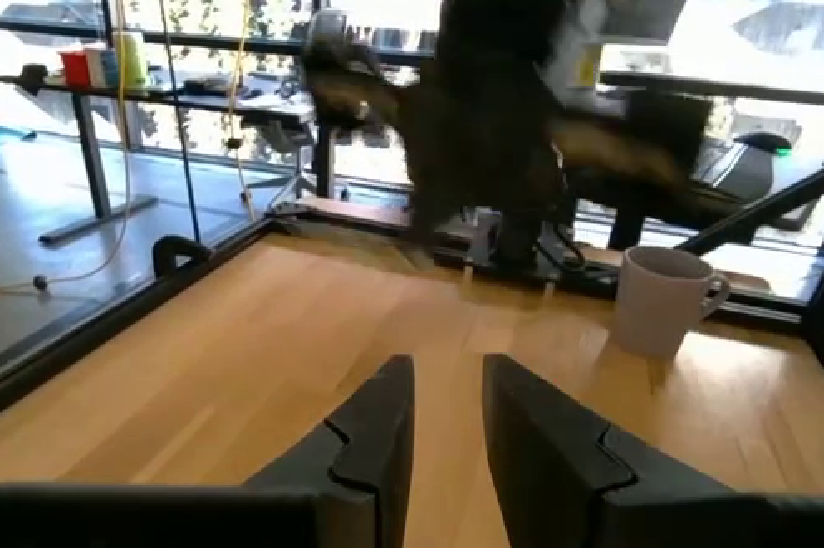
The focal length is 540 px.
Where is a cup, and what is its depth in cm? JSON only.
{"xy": [667, 278], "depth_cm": 54.3}
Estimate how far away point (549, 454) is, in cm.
6.9
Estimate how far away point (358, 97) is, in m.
0.26
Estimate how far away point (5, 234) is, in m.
2.81
